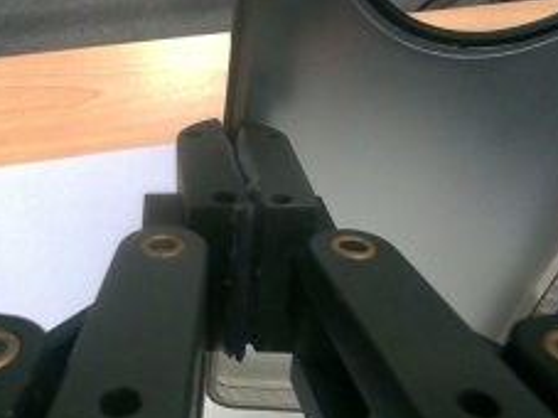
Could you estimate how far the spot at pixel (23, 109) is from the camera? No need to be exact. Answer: 28 cm
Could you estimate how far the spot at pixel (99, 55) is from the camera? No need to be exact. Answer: 32 cm
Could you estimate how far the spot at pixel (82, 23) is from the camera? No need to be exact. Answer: 123 cm
